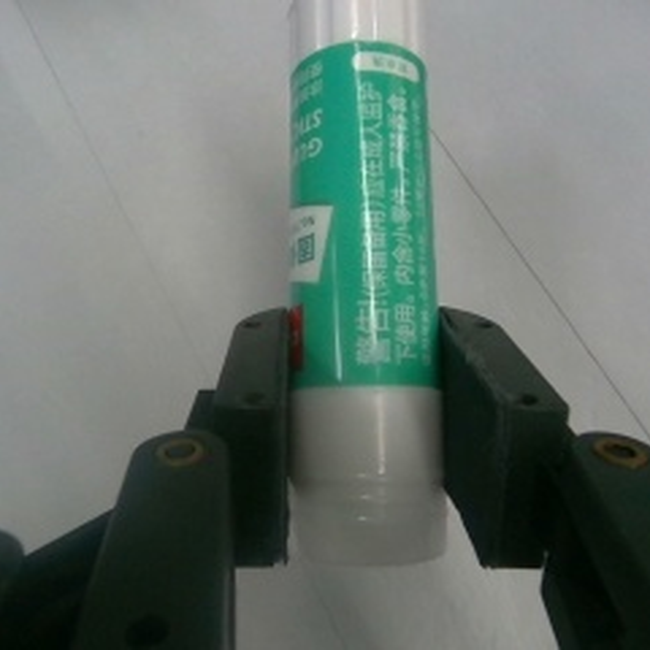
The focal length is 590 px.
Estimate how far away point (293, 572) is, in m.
0.149
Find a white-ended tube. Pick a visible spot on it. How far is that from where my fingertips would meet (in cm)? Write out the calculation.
Where the fingertips would meet: at (356, 358), depth ≈ 11.2 cm
White-ended tube: at (364, 310), depth ≈ 8.4 cm
Forward = object depth − fingertip depth = 8.4 − 11.2 = -2.8 cm
Right of the fingertips ≈ -0.1 cm
Down from the fingertips ≈ -0.9 cm
Total distance = √(forward² + right² + down²) = √((-2.8)² + (-0.1)² + (-0.9)²) = 2.9 cm
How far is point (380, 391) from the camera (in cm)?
8.3
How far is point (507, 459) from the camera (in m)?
0.072
